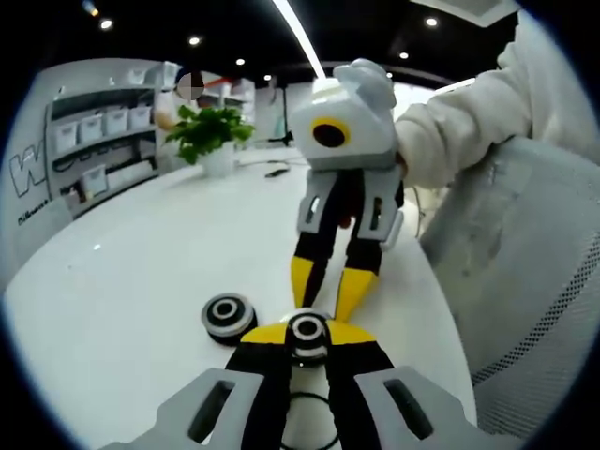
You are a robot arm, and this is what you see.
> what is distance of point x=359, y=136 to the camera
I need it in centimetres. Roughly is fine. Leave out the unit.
12
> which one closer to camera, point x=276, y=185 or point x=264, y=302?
point x=264, y=302
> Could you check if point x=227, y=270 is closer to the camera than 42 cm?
yes
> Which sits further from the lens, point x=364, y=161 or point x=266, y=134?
point x=266, y=134
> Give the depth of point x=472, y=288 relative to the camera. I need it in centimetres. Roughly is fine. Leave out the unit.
17
